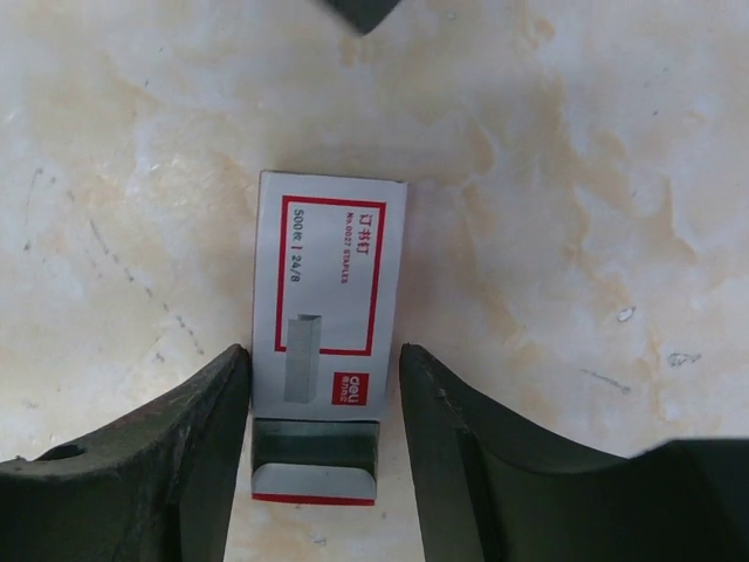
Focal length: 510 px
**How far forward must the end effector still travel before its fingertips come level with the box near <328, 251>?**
0.009 metres

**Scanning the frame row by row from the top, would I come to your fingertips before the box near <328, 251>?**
no

